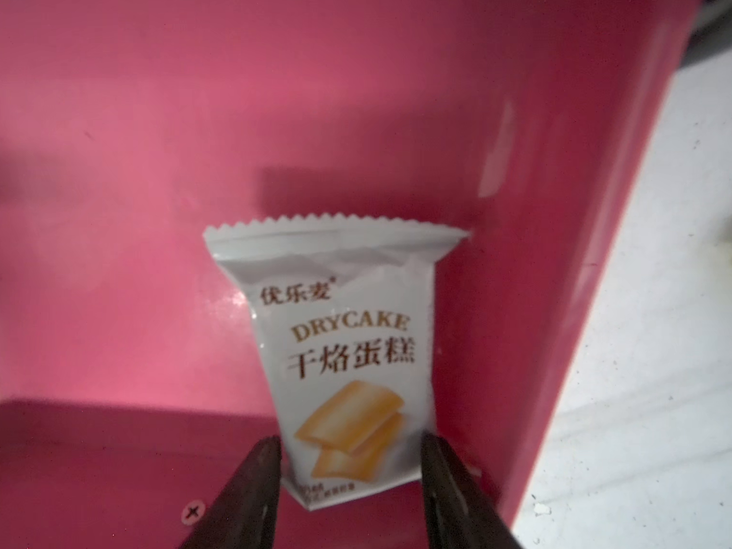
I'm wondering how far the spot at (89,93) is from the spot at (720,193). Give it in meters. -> Around 0.233 m
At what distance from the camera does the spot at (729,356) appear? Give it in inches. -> Around 6.0 in
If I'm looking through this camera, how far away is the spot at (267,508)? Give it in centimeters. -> Around 8.2 cm
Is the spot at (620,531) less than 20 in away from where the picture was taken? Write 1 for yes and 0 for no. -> 1
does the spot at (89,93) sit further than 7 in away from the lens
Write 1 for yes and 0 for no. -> 0
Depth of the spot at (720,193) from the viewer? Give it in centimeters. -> Around 14.0 cm
